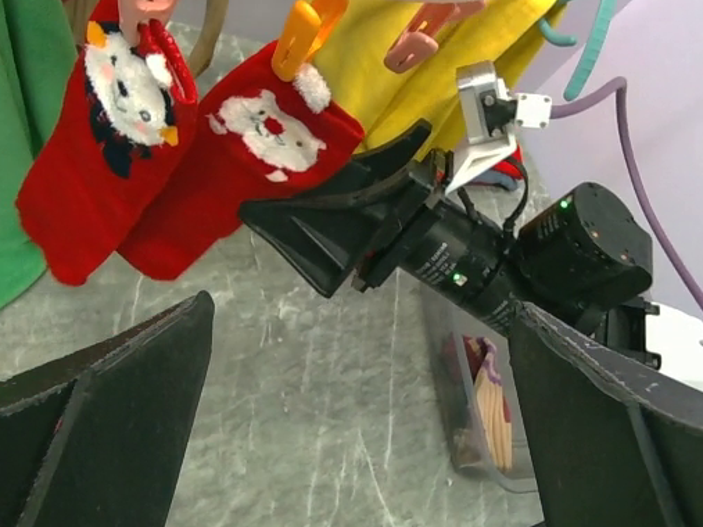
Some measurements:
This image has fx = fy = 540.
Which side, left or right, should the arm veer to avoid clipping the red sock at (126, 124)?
right
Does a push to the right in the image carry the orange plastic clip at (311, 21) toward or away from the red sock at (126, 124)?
away from
